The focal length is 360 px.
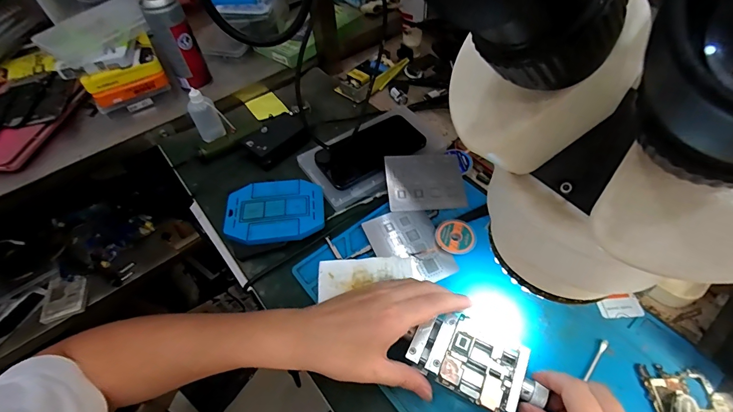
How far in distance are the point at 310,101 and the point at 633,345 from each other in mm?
525

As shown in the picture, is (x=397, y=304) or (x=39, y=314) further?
(x=39, y=314)

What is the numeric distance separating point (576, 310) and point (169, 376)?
0.391m

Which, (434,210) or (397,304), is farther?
(434,210)

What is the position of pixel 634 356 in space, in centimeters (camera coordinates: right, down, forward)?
(25.0, 14.1, 33.1)

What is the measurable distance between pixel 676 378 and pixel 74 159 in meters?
0.724

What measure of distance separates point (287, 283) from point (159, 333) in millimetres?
125

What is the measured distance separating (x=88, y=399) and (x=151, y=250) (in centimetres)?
46.2

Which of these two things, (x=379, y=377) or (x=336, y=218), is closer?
(x=379, y=377)

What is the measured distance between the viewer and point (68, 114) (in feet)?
1.761

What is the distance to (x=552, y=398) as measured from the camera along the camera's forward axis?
0.295 m

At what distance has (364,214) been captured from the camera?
44.3cm

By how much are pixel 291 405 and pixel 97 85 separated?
0.904 metres

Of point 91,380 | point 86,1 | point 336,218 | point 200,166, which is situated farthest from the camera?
point 86,1

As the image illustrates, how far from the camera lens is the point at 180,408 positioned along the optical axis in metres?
0.962

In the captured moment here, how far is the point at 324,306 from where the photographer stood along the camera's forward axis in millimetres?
313

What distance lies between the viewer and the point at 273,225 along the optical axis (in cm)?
41.7

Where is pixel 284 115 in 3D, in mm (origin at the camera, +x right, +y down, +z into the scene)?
(-124, -136, 535)

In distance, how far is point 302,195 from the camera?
0.442 meters

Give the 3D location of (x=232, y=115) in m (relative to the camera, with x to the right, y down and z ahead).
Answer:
(-0.213, -0.144, 0.566)

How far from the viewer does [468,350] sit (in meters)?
0.316

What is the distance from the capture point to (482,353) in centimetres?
31.4

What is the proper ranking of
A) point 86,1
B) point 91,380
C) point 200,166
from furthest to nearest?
point 86,1
point 200,166
point 91,380
